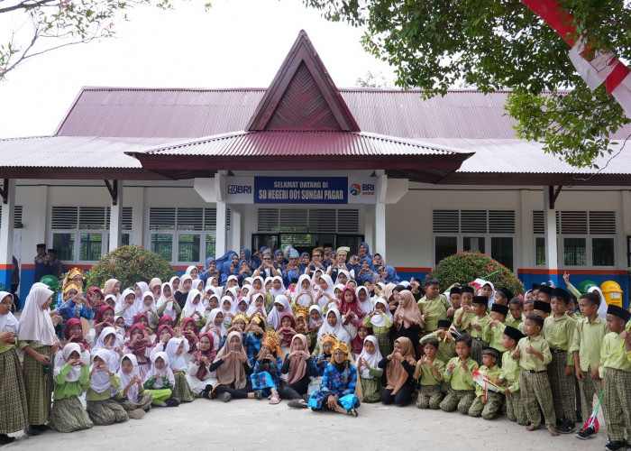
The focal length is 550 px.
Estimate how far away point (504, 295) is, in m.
6.820
